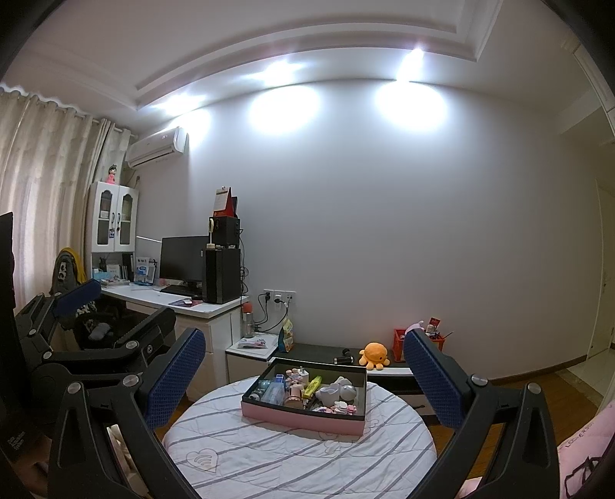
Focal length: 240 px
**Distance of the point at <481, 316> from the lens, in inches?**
~53.0 inches.

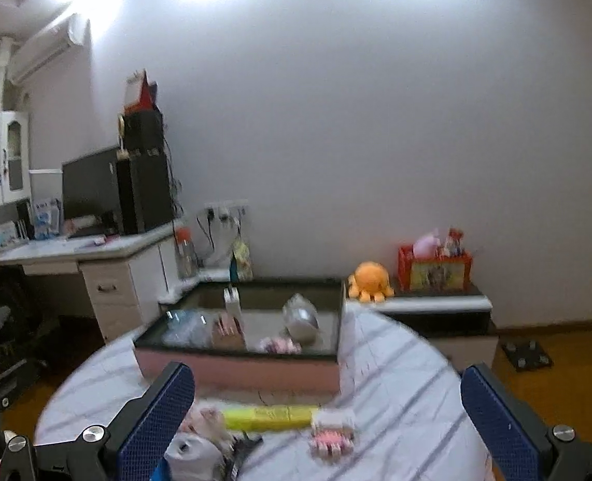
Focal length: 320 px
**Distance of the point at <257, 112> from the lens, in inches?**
~56.6 inches.

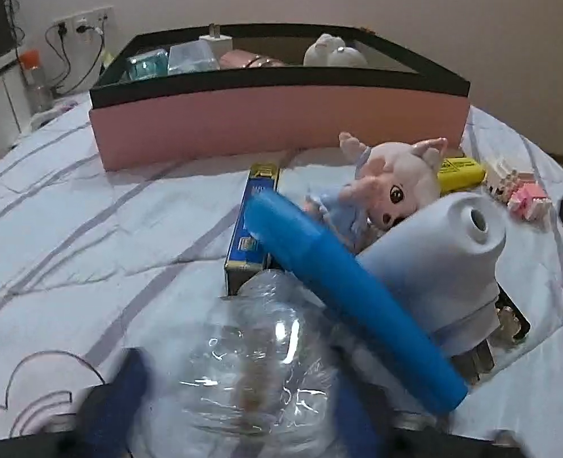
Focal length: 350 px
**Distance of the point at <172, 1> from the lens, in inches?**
~41.6 inches.

